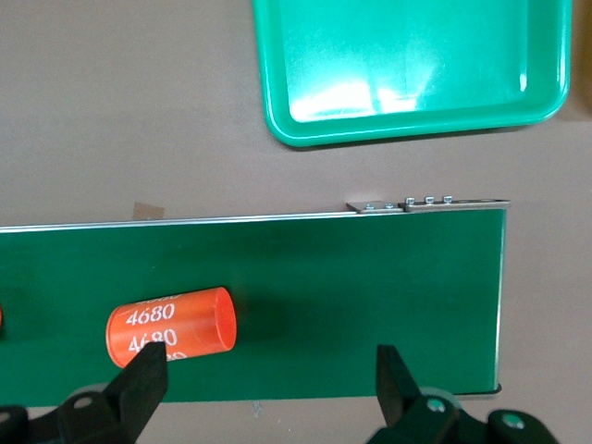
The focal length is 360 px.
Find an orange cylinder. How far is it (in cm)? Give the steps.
Position in the image: (194, 323)
Endpoints: (105, 339), (235, 317)
Apparent size = √((235 − 105)² + (339 − 317)²) = 132 px
Real size ≈ 9.2 cm
Distance = focal length × real size ÷ apparent size = 360 × 9.2 ÷ 132 = 25.1 cm
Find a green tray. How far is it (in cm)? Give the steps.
Position in the image: (354, 69)
Endpoints: (261, 73), (569, 73)
Apparent size = 569 − 261 = 308 px
Real size ≈ 25.3 cm
Distance = focal length × real size ÷ apparent size = 360 × 25.3 ÷ 308 = 29.6 cm
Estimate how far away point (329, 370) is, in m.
0.28
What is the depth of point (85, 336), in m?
0.28
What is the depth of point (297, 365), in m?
0.28
